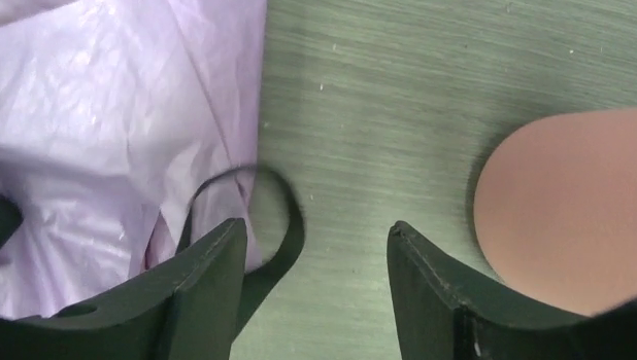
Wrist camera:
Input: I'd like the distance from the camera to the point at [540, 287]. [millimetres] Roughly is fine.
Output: 242 millimetres
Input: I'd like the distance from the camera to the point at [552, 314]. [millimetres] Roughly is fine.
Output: 70 millimetres
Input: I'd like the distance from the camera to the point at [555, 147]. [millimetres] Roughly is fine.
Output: 231 millimetres
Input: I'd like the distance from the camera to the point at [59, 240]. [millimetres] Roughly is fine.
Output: 239 millimetres
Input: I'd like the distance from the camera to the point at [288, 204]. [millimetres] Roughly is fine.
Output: 284 millimetres
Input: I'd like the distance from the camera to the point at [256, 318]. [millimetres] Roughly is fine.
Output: 285 millimetres
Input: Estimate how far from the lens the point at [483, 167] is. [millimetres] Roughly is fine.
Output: 285 millimetres
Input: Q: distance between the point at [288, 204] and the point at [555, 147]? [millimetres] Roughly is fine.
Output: 156 millimetres
